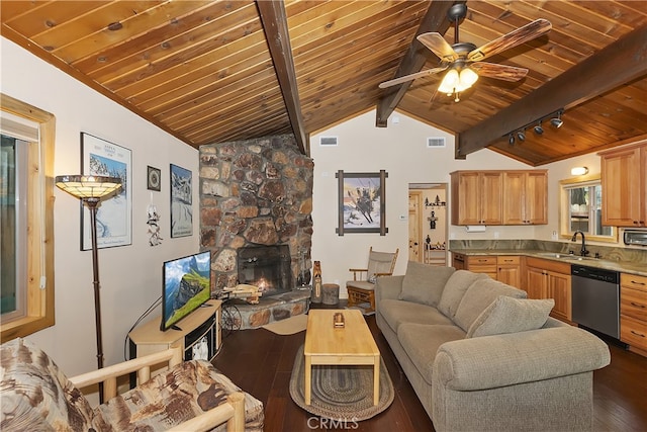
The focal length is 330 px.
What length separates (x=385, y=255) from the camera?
5480 mm

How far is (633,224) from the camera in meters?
3.64

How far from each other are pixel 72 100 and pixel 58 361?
5.42ft

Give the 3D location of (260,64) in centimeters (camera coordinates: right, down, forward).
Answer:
(-53, -128, 280)

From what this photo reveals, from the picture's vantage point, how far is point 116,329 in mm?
2678

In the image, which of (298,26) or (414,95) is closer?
(298,26)

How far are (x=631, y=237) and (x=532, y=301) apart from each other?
9.95ft

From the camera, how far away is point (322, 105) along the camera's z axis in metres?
4.55

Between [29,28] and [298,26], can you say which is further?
[298,26]

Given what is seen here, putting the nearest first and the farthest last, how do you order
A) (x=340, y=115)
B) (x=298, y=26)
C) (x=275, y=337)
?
1. (x=298, y=26)
2. (x=275, y=337)
3. (x=340, y=115)

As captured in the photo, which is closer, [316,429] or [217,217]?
[316,429]

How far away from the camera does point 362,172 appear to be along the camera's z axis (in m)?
5.95

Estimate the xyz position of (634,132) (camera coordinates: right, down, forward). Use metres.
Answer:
(3.64, -0.98, 3.89)

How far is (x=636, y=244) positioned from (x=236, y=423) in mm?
4886

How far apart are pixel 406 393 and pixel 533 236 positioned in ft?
15.1

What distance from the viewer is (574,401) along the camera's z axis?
201 centimetres

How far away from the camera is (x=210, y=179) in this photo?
4598mm

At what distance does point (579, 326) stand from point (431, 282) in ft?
6.86

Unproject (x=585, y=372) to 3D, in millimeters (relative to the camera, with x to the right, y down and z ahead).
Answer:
(1609, 961, 2033)

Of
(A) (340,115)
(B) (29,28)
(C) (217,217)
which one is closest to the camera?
(B) (29,28)

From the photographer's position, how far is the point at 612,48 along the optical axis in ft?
8.91

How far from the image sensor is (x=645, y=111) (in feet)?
11.3

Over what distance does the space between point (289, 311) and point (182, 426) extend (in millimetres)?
3356
